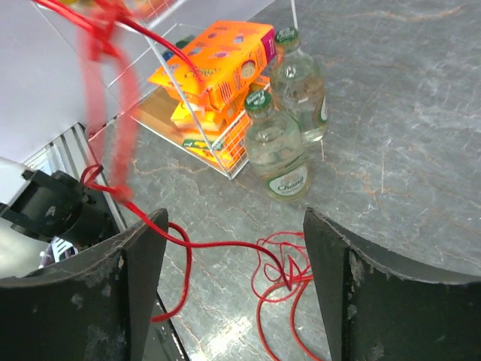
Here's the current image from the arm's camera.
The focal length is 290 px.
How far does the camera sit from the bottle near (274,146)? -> 30.6 cm
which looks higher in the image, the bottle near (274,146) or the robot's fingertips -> the bottle near (274,146)
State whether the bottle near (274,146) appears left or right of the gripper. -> right
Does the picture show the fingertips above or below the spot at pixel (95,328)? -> above
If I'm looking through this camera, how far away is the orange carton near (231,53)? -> 36.7 cm
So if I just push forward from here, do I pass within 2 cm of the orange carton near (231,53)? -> no
